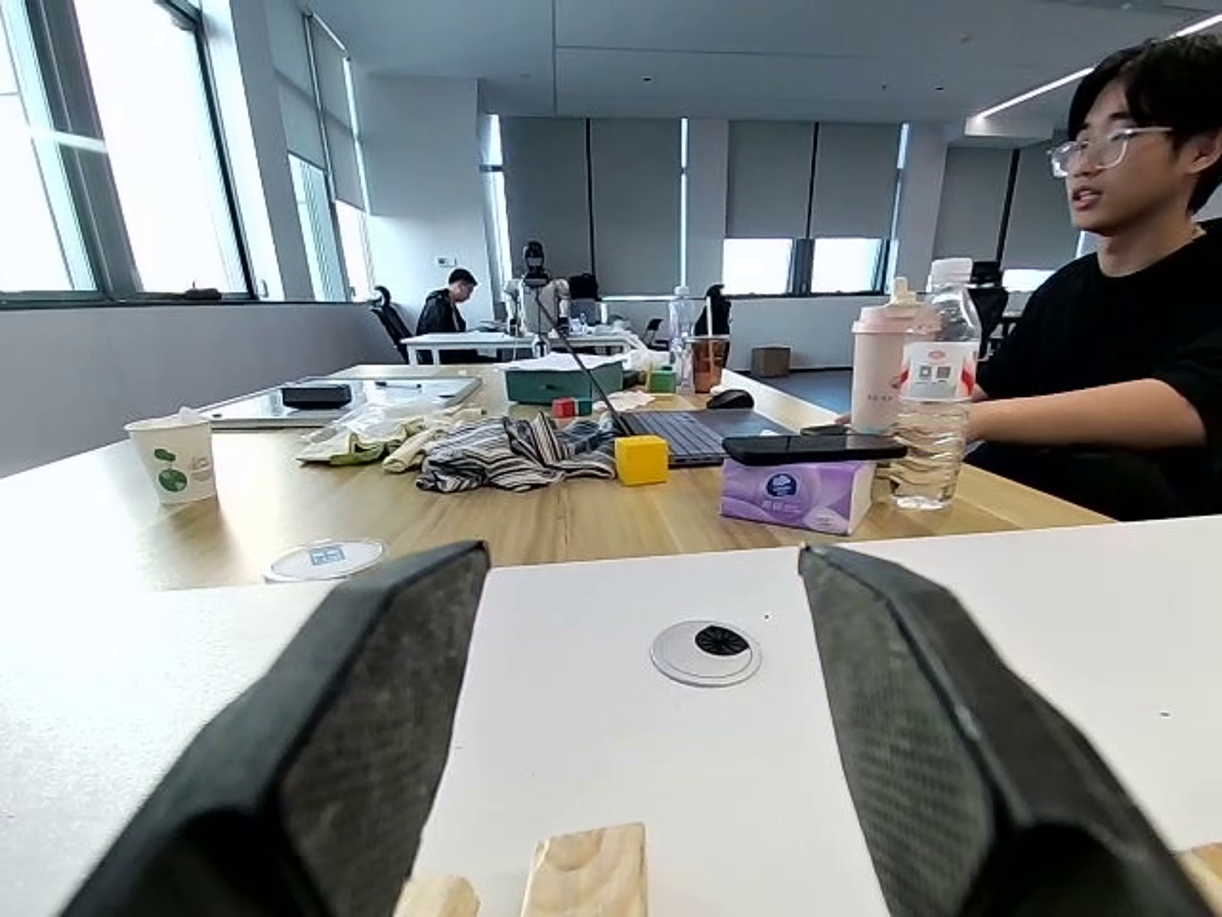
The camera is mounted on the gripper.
How big is the bottle at column 944, row 348 along its longest side? Round it. Answer: 23 centimeters
